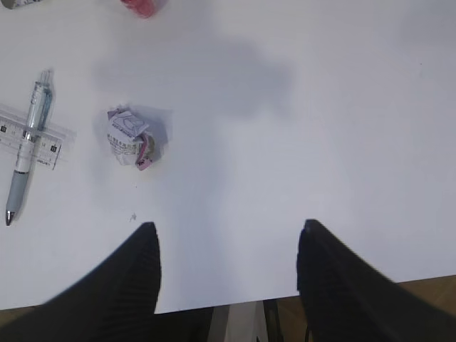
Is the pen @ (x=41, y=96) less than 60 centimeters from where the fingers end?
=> Yes.
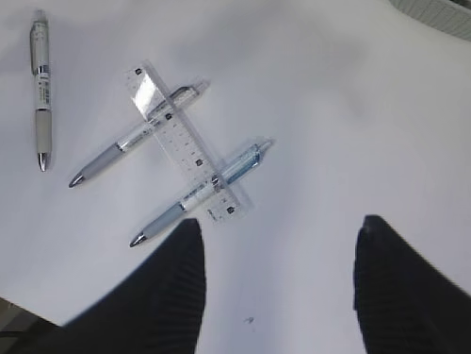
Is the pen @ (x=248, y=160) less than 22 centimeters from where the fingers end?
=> No.
